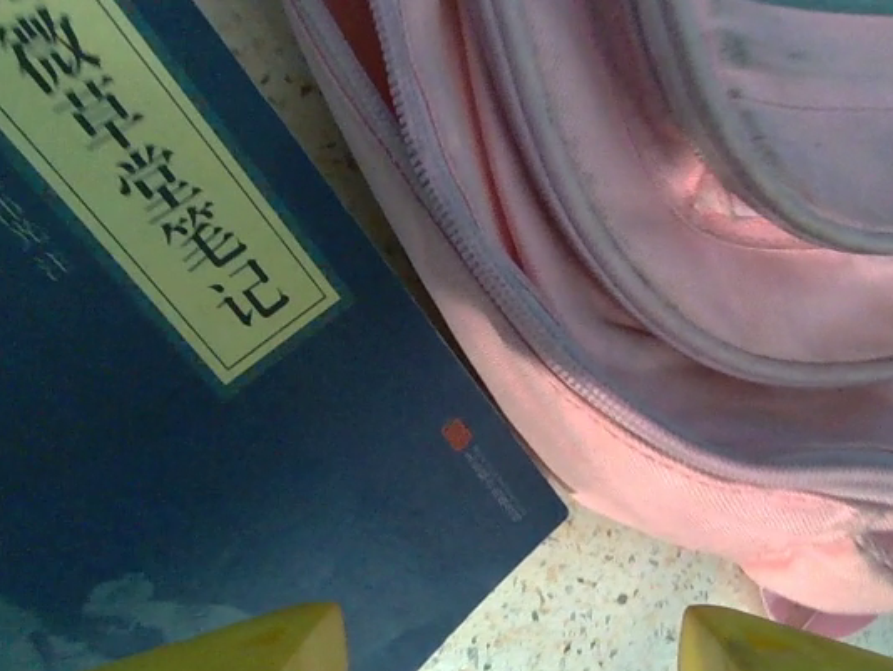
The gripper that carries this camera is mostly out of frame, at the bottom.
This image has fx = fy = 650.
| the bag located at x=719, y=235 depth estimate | 146mm |
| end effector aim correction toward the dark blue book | 59mm to the left; 7mm up |
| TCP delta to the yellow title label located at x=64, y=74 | 83mm to the left; 72mm up; 63mm forward |
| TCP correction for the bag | 46mm to the right; 40mm up |
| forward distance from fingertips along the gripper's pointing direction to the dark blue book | 48mm |
